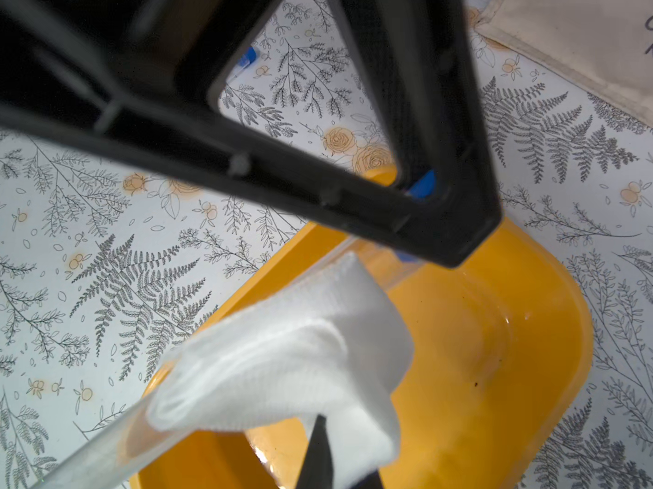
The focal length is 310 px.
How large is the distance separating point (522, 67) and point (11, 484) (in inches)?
21.04

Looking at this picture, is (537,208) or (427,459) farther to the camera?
(537,208)

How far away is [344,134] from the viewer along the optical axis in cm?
29.7

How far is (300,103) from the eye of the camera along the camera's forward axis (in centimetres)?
31.5

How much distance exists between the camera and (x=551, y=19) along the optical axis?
29.5cm

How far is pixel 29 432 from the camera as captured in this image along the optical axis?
233 mm

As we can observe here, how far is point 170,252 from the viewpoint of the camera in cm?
27.3

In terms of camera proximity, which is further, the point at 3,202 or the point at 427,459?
the point at 3,202

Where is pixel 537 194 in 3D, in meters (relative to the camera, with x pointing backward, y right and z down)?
(-0.259, 0.179, -0.039)

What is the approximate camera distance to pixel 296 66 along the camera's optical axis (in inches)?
13.07

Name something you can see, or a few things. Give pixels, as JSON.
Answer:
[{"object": "white cloth", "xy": [284, 356]}, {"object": "tray", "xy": [534, 356]}]

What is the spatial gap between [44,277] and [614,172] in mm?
499

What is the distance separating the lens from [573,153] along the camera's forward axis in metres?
0.269

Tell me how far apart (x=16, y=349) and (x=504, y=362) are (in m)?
0.379

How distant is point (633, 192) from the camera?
0.252 meters

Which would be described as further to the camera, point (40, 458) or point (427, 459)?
point (40, 458)

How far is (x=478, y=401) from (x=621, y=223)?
7.13 inches

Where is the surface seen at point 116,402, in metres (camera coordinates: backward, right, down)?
(-0.234, -0.157, 0.111)
